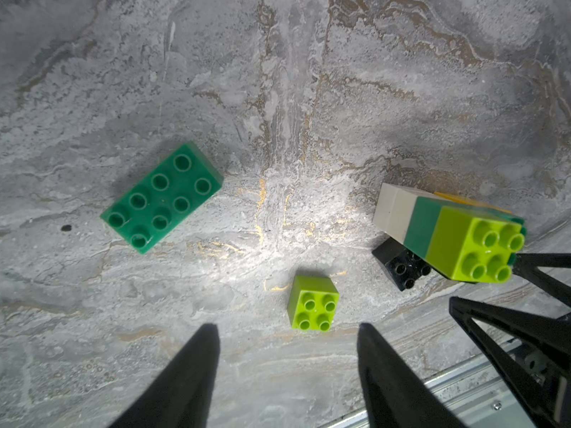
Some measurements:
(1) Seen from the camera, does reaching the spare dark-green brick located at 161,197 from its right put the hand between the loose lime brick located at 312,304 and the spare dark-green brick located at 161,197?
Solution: yes
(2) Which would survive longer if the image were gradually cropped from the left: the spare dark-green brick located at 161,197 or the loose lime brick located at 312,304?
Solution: the loose lime brick
